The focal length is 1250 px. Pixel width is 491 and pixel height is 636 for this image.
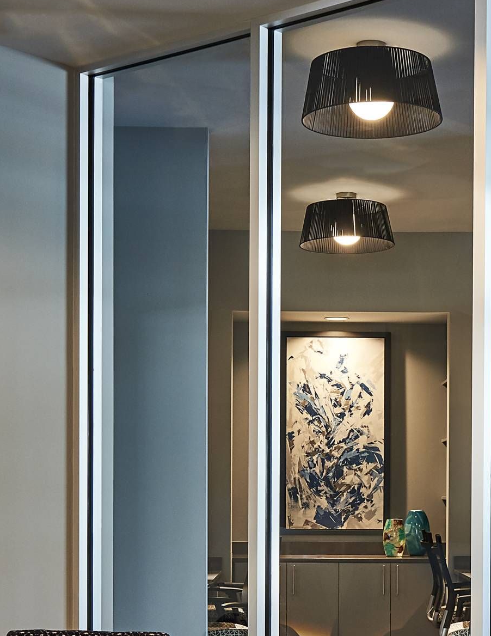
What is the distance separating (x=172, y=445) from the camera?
185 inches

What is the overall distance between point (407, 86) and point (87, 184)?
1466 mm

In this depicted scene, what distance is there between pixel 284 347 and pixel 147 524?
3.06 feet

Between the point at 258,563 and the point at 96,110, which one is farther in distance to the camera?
the point at 96,110

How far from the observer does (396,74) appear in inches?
165

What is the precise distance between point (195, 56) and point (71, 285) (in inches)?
39.6

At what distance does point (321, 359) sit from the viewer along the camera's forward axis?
168 inches

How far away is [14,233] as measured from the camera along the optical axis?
477 centimetres

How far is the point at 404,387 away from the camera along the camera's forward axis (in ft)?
13.4

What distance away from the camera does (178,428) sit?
4.68 m

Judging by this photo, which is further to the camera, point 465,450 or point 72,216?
point 72,216

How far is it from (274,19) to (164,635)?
216 centimetres

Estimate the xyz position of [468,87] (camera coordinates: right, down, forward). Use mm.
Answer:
(705, -724, 3981)

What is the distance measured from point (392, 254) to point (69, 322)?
1.44 m

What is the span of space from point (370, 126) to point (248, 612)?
172 centimetres

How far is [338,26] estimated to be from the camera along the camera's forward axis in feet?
14.2

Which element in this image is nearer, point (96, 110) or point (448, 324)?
point (448, 324)

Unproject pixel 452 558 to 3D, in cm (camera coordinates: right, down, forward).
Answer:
(66, 76, 390)

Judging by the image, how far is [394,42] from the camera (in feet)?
13.8

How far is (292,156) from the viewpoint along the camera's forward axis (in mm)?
4382

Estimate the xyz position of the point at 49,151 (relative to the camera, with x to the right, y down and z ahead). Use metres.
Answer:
(-0.77, -0.65, 4.93)
